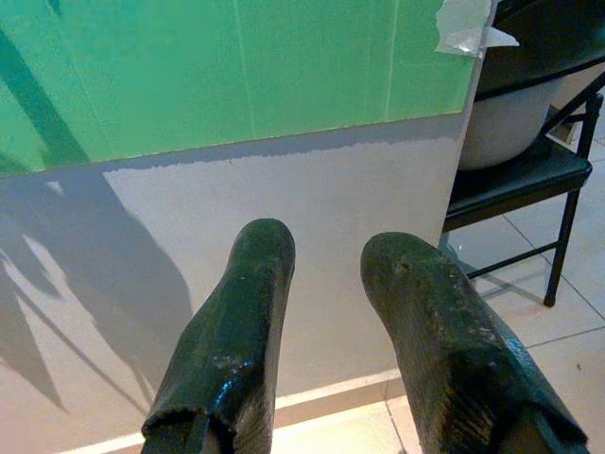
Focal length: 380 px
| the surface at (117, 174) vs the surface at (434, 152) farther | The surface at (434, 152). |
| distance from camera to the surface at (59, 376) | 51.7 cm. |
| camera-nearest of the surface at (192, 251) and the surface at (381, 59) | The surface at (381, 59). |
| the surface at (375, 189) distance to camera | 41.0 cm. |
| the surface at (568, 106) z distance from camera | 71.4 cm. |
